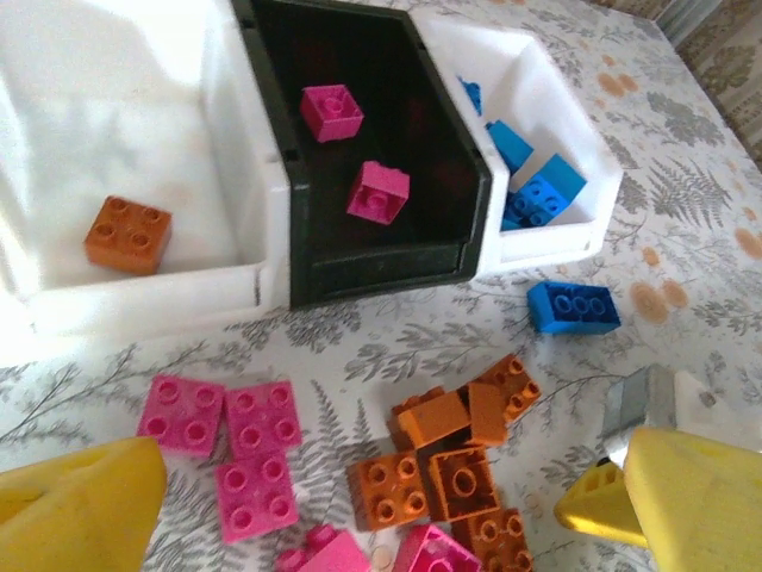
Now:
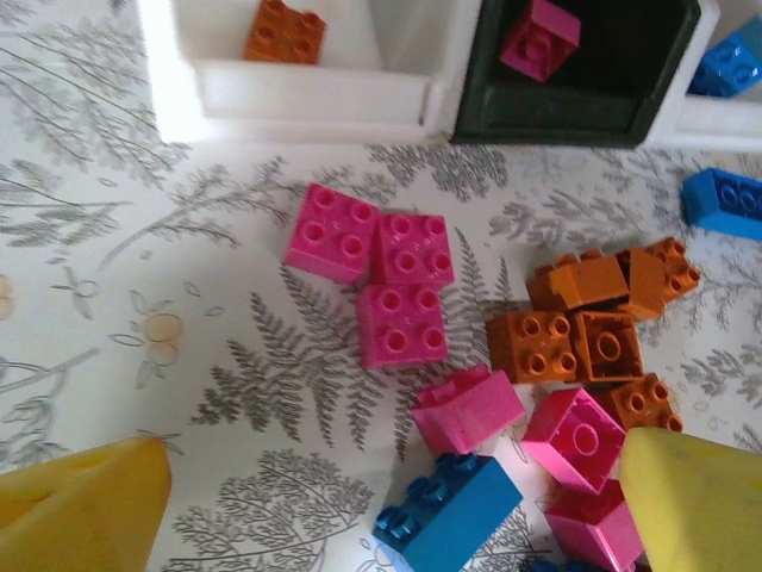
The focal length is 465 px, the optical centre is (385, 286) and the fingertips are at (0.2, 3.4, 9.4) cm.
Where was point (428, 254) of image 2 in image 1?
[273, 423]
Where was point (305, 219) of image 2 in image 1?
[148, 415]
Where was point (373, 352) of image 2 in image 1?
[225, 530]
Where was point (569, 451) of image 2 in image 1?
out of view
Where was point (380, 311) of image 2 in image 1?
[227, 491]
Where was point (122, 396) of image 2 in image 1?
out of view
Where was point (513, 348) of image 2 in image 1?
[364, 497]
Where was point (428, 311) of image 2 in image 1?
[274, 481]
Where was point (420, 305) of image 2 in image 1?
[266, 477]
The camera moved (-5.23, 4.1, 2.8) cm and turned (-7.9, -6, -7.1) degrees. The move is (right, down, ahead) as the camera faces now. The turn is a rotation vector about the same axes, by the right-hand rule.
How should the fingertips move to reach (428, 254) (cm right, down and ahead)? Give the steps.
In image 1: (273, 423)
Lens distortion: small
Corrected for the turn = (273, 423) rotated by (7.9, 6, 7.1) degrees = (314, 343)
Disparity in x = 314 − 428 = -114 px
Pixels from centre = 314 − 385 = -71 px
Depth = (focal length × move right − pixels from centre × move ahead) ÷ disparity = (465 × (-5.23) − (-71) × 2.8) ÷ (-114) = (-2431.95 − (-198.8)) ÷ (-114) = -2233.15 ÷ (-114) = 19.6 cm
Right of the camera = (x − centre x) × depth ÷ focal length = (428 − 385) × 19.6 ÷ 465 = 1.8 cm
Down from the camera = (y − centre y) × depth ÷ focal length = (254 − 286) × 19.6 ÷ 465 = -1.3 cm
From the fingertips = (right, down, depth) − fingertips = (1.8, -1.3, 19.6) − (0.2, 3.4, 9.4) = (1.6, -4.7, 10.2) cm
Is that point where the fingertips would close? no
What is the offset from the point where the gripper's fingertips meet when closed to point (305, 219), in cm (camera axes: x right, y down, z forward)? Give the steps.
In image 1: (148, 415)
Lens distortion: small
Corrected for the turn = (148, 415) rotated by (7.9, 6, 7.1) degrees = (202, 319)
Disparity in x = 202 − 305 = -103 px
Pixels from centre = 202 − 385 = -183 px
Depth = (focal length × move right − pixels from centre × move ahead) ÷ disparity = (465 × (-5.23) − (-183) × 2.8) ÷ (-103) = (-2431.95 − (-512.4)) ÷ (-103) = -1919.55 ÷ (-103) = 18.6 cm
Right of the camera = (x − centre x) × depth ÷ focal length = (305 − 385) × 18.6 ÷ 465 = -3.2 cm
Down from the camera = (y − centre y) × depth ÷ focal length = (219 − 286) × 18.6 ÷ 465 = -2.7 cm
From the fingertips = (right, down, depth) − fingertips = (-3.2, -2.7, 18.6) − (0.2, 3.4, 9.4) = (-3.4, -6.1, 9.2) cm
Is that point where the fingertips would close? no
